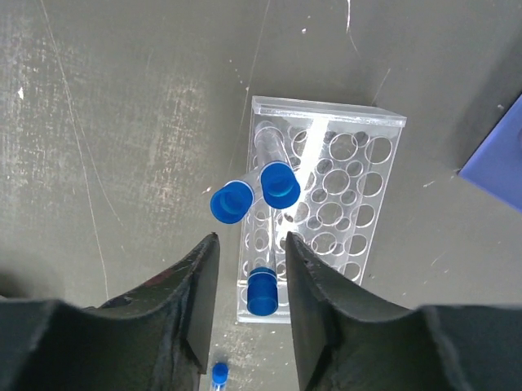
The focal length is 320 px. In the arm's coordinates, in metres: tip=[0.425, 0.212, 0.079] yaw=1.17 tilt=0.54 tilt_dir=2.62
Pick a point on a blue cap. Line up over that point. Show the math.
Blue cap: pixel (262, 292)
Where the gripper would land: (252, 241)
Error right in the image ≈ 0.002 m
Error up in the image ≈ -0.007 m
Image right, in the arm's axes = (cos(yaw), sin(yaw)) = (cos(1.17), sin(1.17)) = (0.390, 0.921)
Image up, in the arm's axes = (-sin(yaw), cos(yaw)) = (-0.921, 0.390)
Move = error right * image right + error up * image up = 0.002 * (0.390, 0.921) + (-0.007) * (-0.921, 0.390) = (0.007, -0.001) m
Goal = tip + move = (0.425, 0.212) + (0.007, -0.001) = (0.432, 0.211) m
Distance to move = sqrt(0.007^2 + (-0.001)^2) = 0.007 m
Lined up to begin with (within 0.02 m)? 0.007 < 0.02, so yes
